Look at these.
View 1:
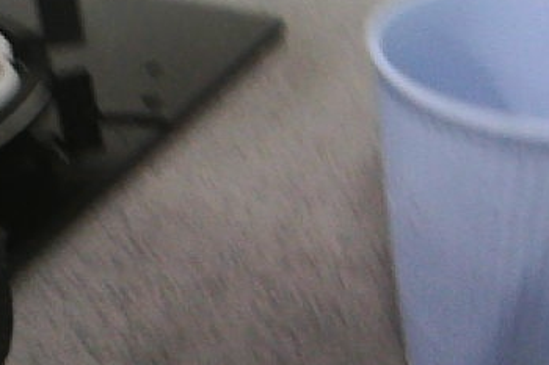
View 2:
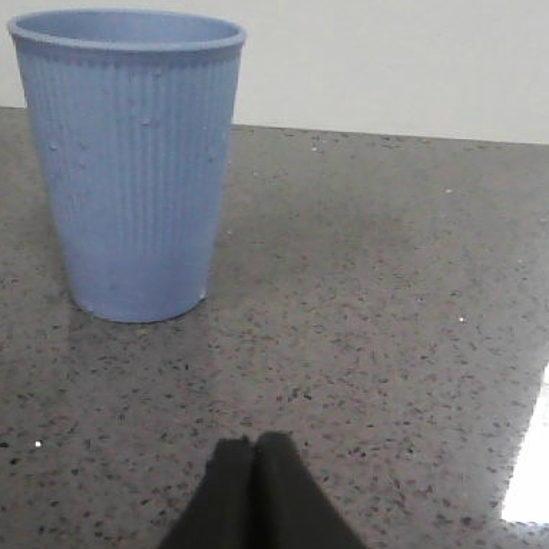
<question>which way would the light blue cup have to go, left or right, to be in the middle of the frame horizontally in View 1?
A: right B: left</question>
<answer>B: left</answer>
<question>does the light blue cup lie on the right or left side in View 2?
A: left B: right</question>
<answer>A: left</answer>
